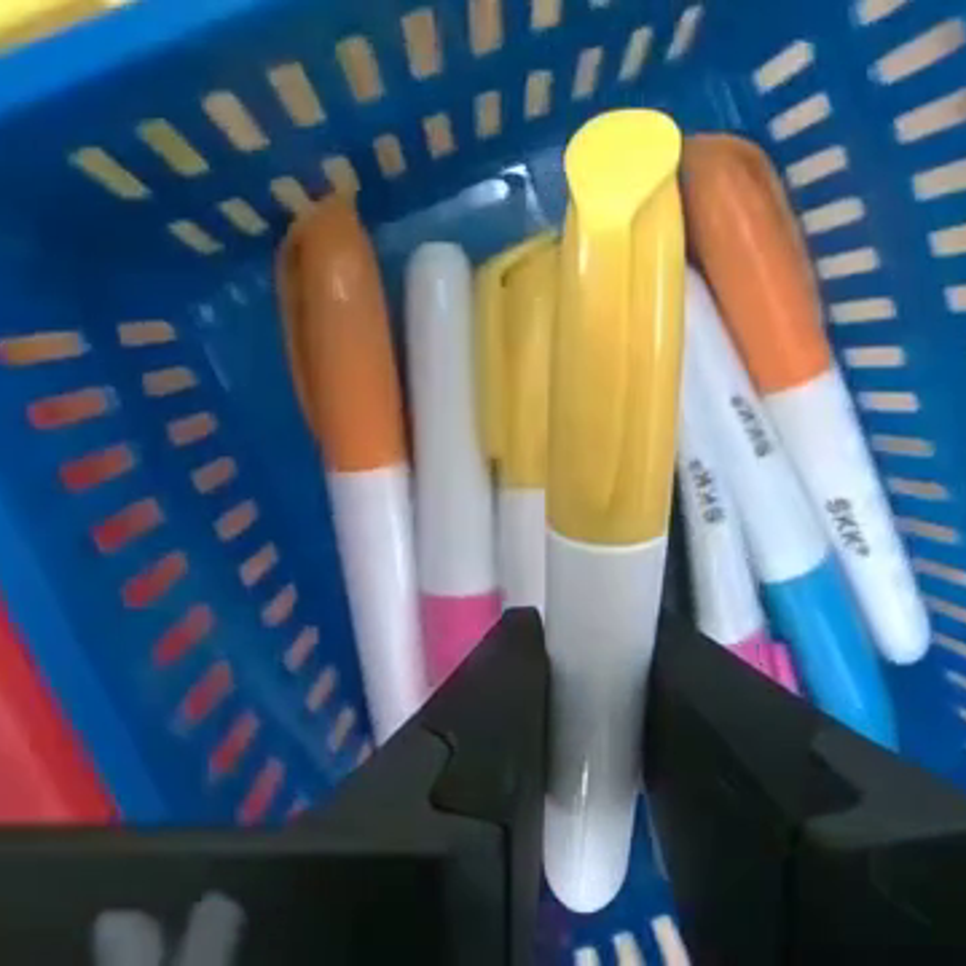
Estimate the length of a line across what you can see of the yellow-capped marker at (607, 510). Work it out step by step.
Physical span ≈ 1.1 cm
Opposite edges: (548, 508), (666, 513)
Span in pixels = √((666 - 548)² + (513 - 508)²) = 118 px
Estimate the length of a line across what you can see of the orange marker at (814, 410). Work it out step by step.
Physical span ≈ 8.6 cm
Opposite edges: (704, 136), (914, 659)
Span in pixels = √((914 - 704)² + (659 - 136)²) = 564 px
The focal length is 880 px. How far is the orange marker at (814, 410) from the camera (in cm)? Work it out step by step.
Distance from the camera = focal length · physical span / span in pixels = 880 · 8.6 / 564 = 13.4 cm
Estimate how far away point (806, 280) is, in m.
0.126
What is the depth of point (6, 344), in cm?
8.7
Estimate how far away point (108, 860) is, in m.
0.036
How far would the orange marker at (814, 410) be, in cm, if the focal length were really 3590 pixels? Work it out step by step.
Distance from the camera = focal length · physical span / span in pixels = 3590 · 8.6 / 564 = 54.7 cm
